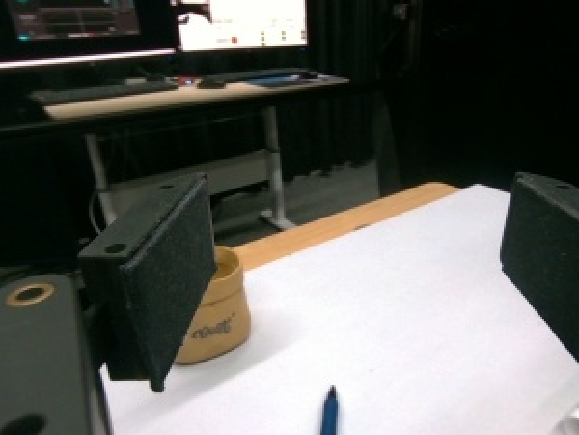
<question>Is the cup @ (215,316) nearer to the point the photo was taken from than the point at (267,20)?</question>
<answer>Yes.</answer>
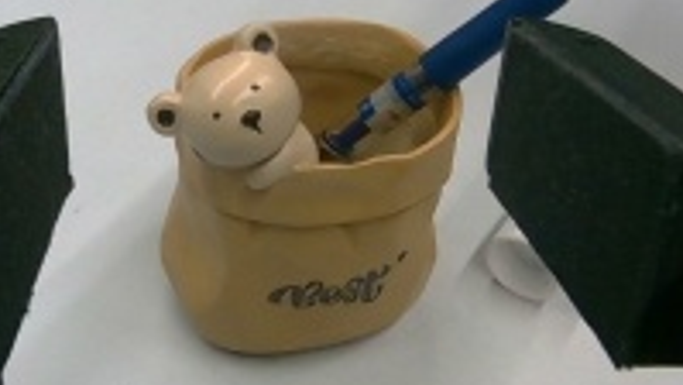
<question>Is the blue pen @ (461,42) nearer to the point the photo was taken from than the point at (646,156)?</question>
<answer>No.</answer>
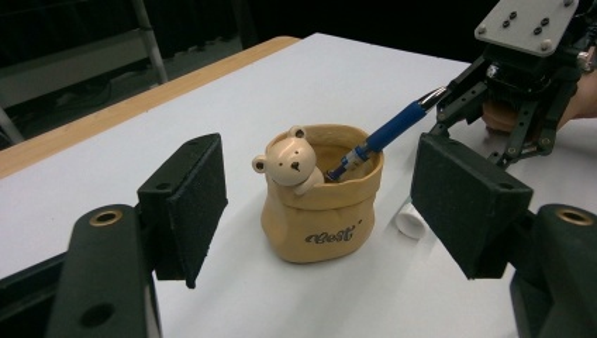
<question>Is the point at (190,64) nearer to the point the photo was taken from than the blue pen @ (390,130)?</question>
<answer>No.</answer>
